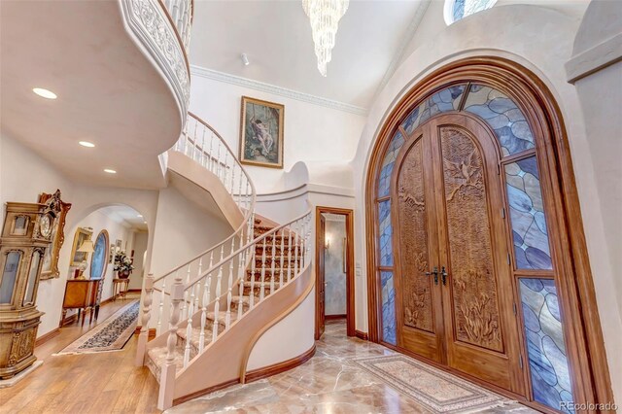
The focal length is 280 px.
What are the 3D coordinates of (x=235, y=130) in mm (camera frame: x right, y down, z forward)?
(-1657, -1678, 6246)

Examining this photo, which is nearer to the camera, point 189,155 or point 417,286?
point 417,286

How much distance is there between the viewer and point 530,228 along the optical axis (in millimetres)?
2504

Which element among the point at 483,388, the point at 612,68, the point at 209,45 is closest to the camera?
the point at 612,68

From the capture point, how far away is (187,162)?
452cm

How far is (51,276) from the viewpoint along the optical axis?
4301mm

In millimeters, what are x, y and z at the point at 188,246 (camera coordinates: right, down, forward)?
(-2263, 724, 5227)

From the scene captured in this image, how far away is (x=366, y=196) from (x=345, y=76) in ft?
12.2

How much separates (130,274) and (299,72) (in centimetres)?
918

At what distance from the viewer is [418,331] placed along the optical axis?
352 cm

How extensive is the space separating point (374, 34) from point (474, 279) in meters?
5.43

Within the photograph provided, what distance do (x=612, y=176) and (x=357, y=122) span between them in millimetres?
6255

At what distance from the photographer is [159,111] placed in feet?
8.20

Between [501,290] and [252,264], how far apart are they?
2881 mm

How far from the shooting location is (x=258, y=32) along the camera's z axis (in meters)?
5.71

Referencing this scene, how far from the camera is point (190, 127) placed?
514cm

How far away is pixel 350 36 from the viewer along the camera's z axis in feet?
19.8

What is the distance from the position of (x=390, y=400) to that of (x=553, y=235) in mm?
1915

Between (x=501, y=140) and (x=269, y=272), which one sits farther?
(x=269, y=272)

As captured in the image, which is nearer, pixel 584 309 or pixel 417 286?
pixel 584 309

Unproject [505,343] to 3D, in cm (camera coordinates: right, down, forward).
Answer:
(178, 125, 259)

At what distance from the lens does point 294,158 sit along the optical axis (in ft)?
21.9

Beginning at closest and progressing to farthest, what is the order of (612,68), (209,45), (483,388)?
(612,68) < (483,388) < (209,45)
